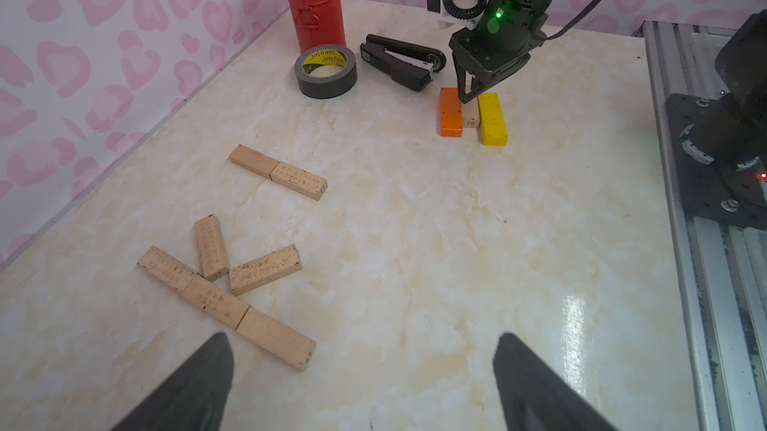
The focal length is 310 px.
Operator: Should the end effector go left or right so it's aligned with the pale wood block @ (261, 328)?
Robot: left
Operator: Teleop check — nudging the hand 70 centimeters forward, would it still be short of the yellow block @ (494, 132)? (Y/N)
Robot: N
Operator: What left-right shift would put the TCP in line with the orange block @ (451, 107)?
Robot: right 12.9 centimeters
Operator: How far away does the orange block @ (451, 107) sit from the point where this was shot?
Robot: 44.3 centimeters
